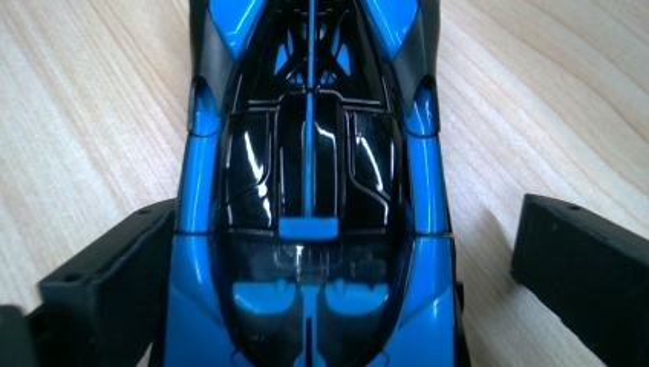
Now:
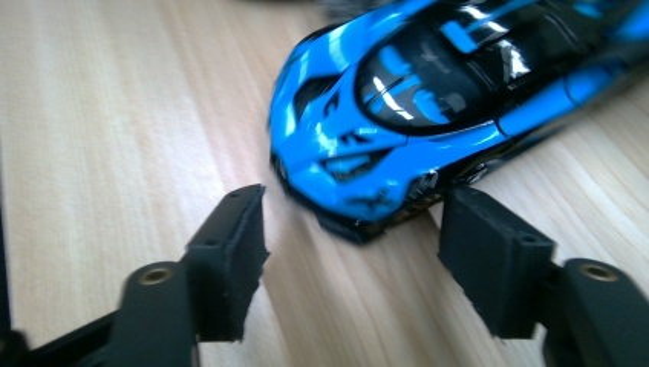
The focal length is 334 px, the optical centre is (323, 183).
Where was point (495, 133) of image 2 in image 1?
moved
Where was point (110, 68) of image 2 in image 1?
out of view
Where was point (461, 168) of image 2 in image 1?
moved
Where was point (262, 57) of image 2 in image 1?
[162, 72]
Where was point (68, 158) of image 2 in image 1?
out of view
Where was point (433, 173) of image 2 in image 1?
moved
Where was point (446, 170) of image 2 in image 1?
moved
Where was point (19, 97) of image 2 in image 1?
out of view
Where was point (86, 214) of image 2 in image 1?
out of view
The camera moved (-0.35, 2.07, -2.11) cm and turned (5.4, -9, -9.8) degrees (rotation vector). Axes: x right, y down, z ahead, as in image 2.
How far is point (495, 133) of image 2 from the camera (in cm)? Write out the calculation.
Same point in image 1: it moved, so can't triangulate
Depth by eye ≈ 9.6 cm
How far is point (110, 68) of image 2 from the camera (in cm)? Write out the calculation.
Same point in image 1: out of view, so can't triangulate
Depth by eye ≈ 14.9 cm
